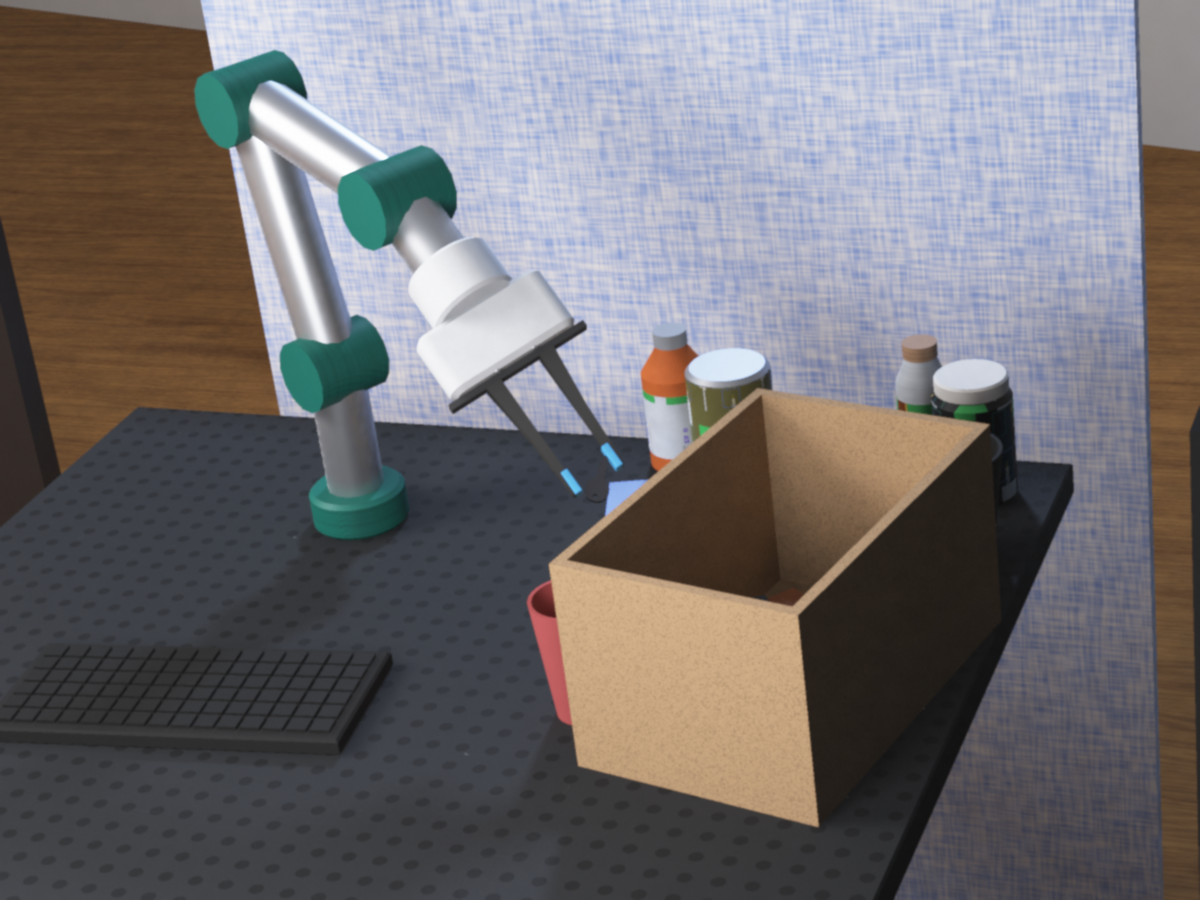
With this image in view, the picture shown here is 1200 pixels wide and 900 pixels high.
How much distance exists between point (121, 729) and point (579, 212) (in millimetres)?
845

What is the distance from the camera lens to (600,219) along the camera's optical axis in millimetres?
2627

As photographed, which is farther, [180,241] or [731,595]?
[180,241]

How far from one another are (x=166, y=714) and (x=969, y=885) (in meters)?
1.140

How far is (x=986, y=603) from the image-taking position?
1.997m

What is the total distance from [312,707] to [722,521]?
1.137 feet

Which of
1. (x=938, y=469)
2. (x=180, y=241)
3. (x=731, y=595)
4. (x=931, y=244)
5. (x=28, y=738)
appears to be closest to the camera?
(x=731, y=595)

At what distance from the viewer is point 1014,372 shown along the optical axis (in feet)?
8.330

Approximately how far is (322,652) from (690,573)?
1.009 ft

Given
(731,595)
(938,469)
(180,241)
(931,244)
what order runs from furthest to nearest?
1. (180,241)
2. (931,244)
3. (938,469)
4. (731,595)

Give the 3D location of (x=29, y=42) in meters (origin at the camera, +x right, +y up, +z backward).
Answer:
(-1.414, 1.010, -6.470)

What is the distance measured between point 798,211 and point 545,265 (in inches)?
11.23

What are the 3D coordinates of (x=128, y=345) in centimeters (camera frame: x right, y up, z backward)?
(-83.9, 18.6, -464.5)

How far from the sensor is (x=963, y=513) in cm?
193.6

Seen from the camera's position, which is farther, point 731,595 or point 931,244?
point 931,244

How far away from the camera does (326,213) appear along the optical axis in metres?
2.742

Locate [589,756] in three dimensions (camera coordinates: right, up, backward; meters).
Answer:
(-0.008, -0.223, -1.903)

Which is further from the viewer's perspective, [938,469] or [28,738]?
[28,738]

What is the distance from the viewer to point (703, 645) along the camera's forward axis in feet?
5.880

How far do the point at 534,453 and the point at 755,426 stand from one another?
1.276 feet

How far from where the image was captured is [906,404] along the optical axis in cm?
222.6

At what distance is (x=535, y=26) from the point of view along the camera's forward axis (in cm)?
255.4

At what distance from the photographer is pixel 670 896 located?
1.757 m
